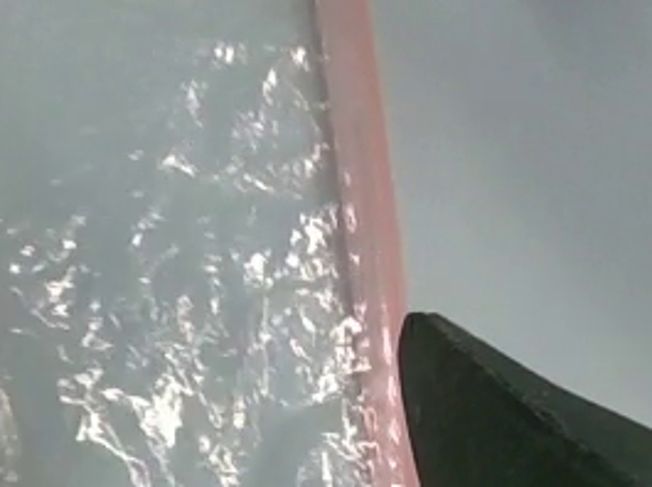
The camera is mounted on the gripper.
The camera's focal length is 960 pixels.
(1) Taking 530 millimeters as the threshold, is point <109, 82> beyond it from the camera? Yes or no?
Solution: no
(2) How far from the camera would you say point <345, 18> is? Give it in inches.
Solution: 12.3 inches
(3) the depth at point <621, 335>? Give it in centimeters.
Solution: 32.2 centimeters
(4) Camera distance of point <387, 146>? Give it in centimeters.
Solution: 30.9 centimeters
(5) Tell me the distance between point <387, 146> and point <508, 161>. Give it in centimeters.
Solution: 4.0 centimeters
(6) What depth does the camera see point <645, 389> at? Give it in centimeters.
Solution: 32.1 centimeters
